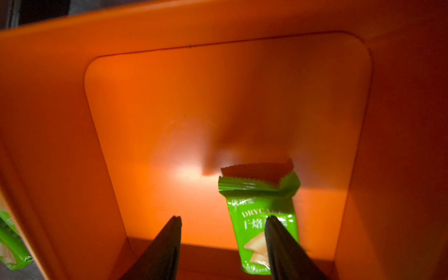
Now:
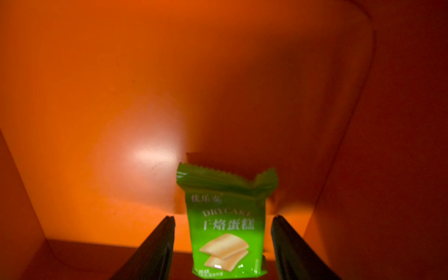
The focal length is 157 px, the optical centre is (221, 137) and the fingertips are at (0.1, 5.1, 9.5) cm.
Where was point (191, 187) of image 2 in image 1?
[230, 194]
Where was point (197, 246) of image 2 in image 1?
[242, 244]
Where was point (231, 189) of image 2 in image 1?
[261, 193]
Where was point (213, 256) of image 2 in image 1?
[256, 253]
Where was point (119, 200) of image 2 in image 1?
[177, 204]
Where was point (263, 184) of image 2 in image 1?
[287, 187]
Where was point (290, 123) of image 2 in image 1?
[307, 130]
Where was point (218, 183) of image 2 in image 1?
[251, 189]
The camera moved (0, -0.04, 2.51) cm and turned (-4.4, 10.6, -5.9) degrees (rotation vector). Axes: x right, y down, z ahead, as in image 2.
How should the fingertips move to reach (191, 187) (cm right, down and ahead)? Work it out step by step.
In image 1: (230, 194)
Lens distortion: small, but non-square pixels can throw off triangulation
Estimated depth ≈ 8.3 cm
Right of the camera = (x - centre x) × depth / focal length = (191 - 221) × 8.3 / 157 = -1.6 cm
Down from the camera = (y - centre y) × depth / focal length = (187 - 137) × 8.3 / 157 = 2.6 cm
From the fingertips = (right, down, depth) - fingertips = (-1.6, 2.6, 8.3) - (0.1, 5.1, 9.5) = (-1.7, -2.5, -1.2) cm
If I closed now, would that point be between the fingertips? no
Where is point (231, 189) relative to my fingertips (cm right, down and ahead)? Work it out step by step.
In image 1: (261, 193)
Lens distortion: small
Corrected for the turn = (261, 193) rotated by (4.4, -10.6, 5.9) degrees = (226, 181)
Disparity in y = 181 - 189 = -8 px, too small to triangulate
Estimated depth ≈ 8.4 cm
Right of the camera ≈ 0.5 cm
Down from the camera ≈ 2.6 cm
From the fingertips = (right, down, depth) - fingertips = (0.5, 2.6, 8.4) - (0.1, 5.1, 9.5) = (0.4, -2.5, -1.1) cm
If I closed now, would that point be between the fingertips? no
